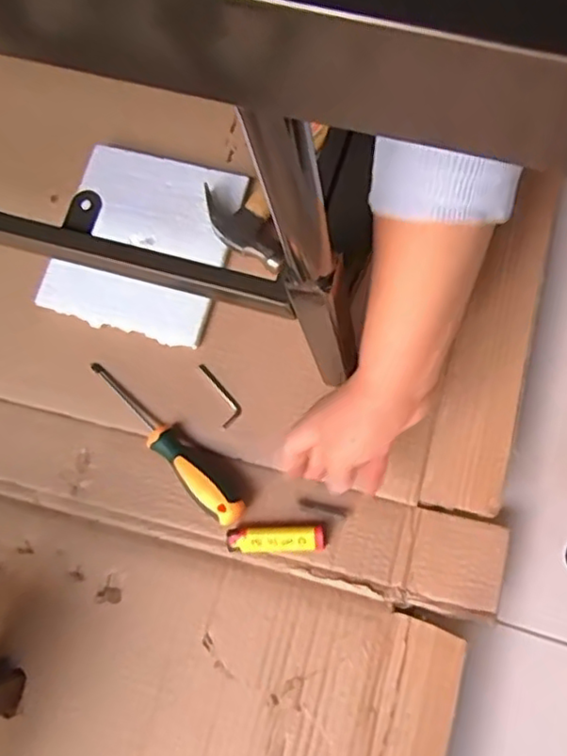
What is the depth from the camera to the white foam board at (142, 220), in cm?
59.9
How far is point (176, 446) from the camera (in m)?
0.533
